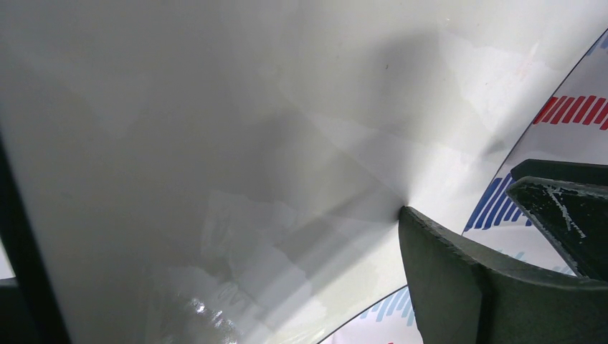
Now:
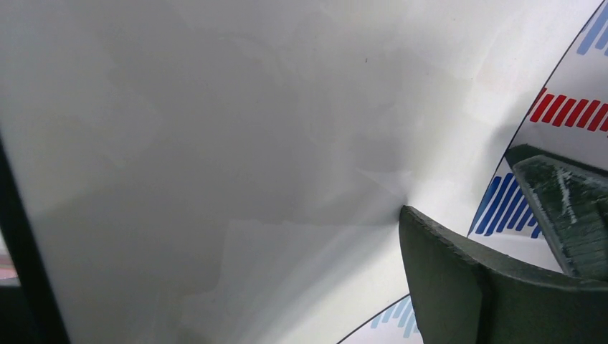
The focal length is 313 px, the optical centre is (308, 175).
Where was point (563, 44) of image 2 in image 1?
out of view
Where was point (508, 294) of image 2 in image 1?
on the gripper
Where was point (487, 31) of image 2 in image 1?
out of view
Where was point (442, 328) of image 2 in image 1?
on the gripper
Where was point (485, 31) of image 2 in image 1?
out of view
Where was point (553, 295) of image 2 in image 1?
on the gripper
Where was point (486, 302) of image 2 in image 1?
on the gripper
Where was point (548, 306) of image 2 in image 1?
on the gripper
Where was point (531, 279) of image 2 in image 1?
on the gripper
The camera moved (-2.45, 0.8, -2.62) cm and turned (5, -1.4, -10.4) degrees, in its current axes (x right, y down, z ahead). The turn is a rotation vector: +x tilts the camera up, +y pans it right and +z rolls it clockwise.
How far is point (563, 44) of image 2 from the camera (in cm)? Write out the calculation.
In image 1: out of view, so can't triangulate
Depth by eye ≈ 13.6 cm
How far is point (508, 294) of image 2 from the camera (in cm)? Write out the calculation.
In image 1: it moves with the camera, so can't triangulate
Depth by eye ≈ 6.5 cm
